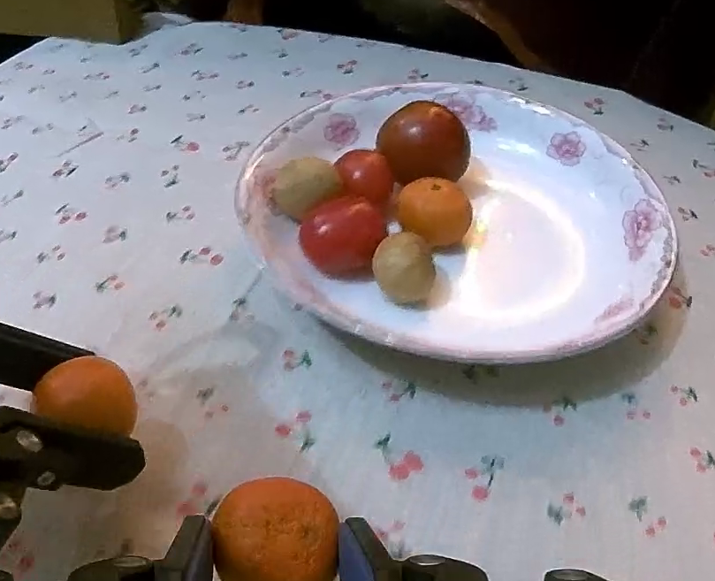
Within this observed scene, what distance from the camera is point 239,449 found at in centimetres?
21.2

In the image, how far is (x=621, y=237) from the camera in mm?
269

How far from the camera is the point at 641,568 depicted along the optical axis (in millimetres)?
181

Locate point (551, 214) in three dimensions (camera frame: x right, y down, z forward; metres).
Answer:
(0.089, -0.036, 0.293)

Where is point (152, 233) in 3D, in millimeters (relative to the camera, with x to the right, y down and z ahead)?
(-94, -28, 292)

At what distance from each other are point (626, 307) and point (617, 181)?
84 millimetres

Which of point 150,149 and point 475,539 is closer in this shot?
point 475,539

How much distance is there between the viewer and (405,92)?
1.058 ft

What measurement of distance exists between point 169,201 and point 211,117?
78 mm

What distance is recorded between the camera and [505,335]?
240 millimetres

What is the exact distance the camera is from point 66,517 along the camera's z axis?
7.45 inches

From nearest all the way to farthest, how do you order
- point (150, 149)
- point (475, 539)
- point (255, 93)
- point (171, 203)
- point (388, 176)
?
point (475, 539)
point (388, 176)
point (171, 203)
point (150, 149)
point (255, 93)

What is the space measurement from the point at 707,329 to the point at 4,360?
0.889ft

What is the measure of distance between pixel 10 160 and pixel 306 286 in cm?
21.6

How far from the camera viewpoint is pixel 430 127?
0.280 meters

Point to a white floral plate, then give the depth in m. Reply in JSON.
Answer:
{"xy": [566, 264], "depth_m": 0.269}

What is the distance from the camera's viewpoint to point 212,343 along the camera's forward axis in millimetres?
246

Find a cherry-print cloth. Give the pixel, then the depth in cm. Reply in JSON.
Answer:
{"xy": [583, 459], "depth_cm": 21.1}

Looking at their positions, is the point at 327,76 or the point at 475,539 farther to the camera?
the point at 327,76
